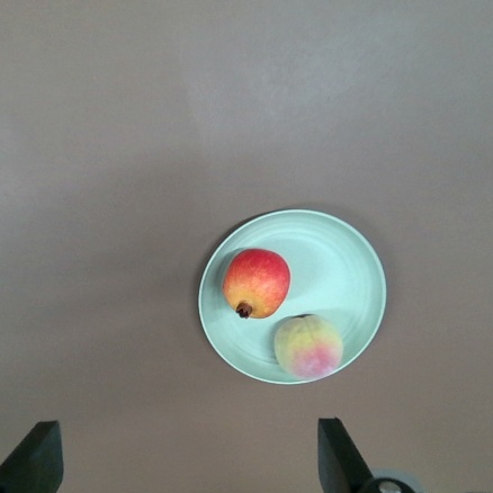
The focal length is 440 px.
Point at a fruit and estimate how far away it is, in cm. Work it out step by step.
Position in the image: (257, 281)
Edges: (256, 249), (256, 317)
Span in the image = 317 - 249 = 68 px
Real span ~ 7.5 cm
Distance = focal length * real span / span in the image = 440 * 7.5 / 68 = 48.5 cm
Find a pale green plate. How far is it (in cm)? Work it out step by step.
Position in the image: (337, 271)
Edges: (198, 296), (385, 296)
Span in the image = 385 - 198 = 187 px
Real span ~ 22.4 cm
Distance = focal length * real span / span in the image = 440 * 22.4 / 187 = 52.7 cm
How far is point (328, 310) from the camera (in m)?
0.547
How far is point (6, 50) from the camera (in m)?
0.468
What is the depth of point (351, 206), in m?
0.512
